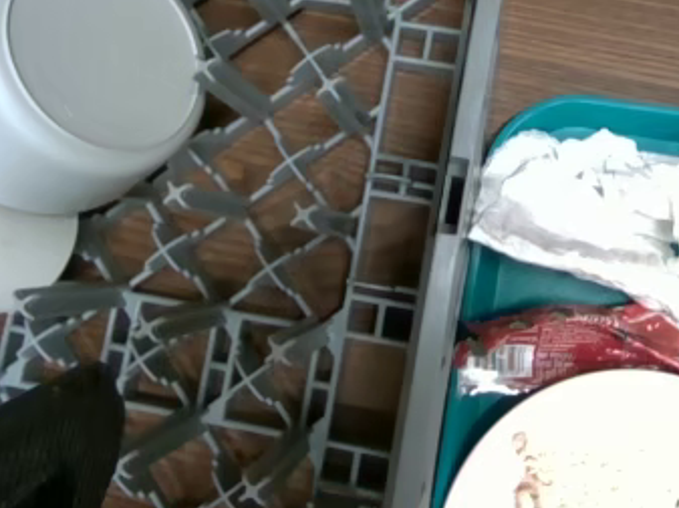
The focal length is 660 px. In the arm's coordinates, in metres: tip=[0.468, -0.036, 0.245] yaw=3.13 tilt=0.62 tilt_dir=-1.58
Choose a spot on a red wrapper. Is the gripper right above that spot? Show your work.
Red wrapper: at (536, 347)
Going straight down, the gripper lands at: (435, 325)
Error right in the image ≈ 0.049 m
Error up in the image ≈ -0.016 m
Image right, in the arm's axes = (cos(yaw), sin(yaw)) = (cos(3.13), sin(3.13)) = (-1.000, 0.012)
Image up, in the arm's axes = (-sin(yaw), cos(yaw)) = (-0.012, -1.000)
Move = error right * image right + error up * image up = 0.049 * (-1.000, 0.012) + (-0.016) * (-0.012, -1.000) = (-0.049, 0.017) m
New position = tip + move = (0.468, -0.036) + (-0.049, 0.017) = (0.419, -0.019) m
Distance to move = sqrt((-0.049)^2 + 0.017^2) = 0.052 m
Lined up (within 0.02 m)? 0.052 >= 0.02, so no
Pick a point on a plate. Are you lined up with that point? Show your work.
Plate: at (617, 448)
Going straight down, the gripper lands at: (435, 325)
Error right in the image ≈ 0.088 m
Error up in the image ≈ -0.064 m
Image right, in the arm's axes = (cos(yaw), sin(yaw)) = (cos(3.13), sin(3.13)) = (-1.000, 0.012)
Image up, in the arm's axes = (-sin(yaw), cos(yaw)) = (-0.012, -1.000)
Move = error right * image right + error up * image up = 0.088 * (-1.000, 0.012) + (-0.064) * (-0.012, -1.000) = (-0.087, 0.065) m
New position = tip + move = (0.468, -0.036) + (-0.087, 0.065) = (0.381, 0.029) m
Distance to move = sqrt((-0.087)^2 + 0.065^2) = 0.109 m
Lined up (within 0.02 m)? 0.109 >= 0.02, so no
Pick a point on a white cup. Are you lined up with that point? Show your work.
White cup: at (43, 43)
Going straight down, the gripper lands at: (435, 325)
Error right in the image ≈ -0.143 m
Error up in the image ≈ 0.099 m
Image right, in the arm's axes = (cos(yaw), sin(yaw)) = (cos(3.13), sin(3.13)) = (-1.000, 0.012)
Image up, in the arm's axes = (-sin(yaw), cos(yaw)) = (-0.012, -1.000)
Move = error right * image right + error up * image up = -0.143 * (-1.000, 0.012) + 0.099 * (-0.012, -1.000) = (0.142, -0.101) m
New position = tip + move = (0.468, -0.036) + (0.142, -0.101) = (0.610, -0.137) m
Distance to move = sqrt(0.142^2 + (-0.101)^2) = 0.174 m
Lined up (within 0.02 m)? 0.174 >= 0.02, so no
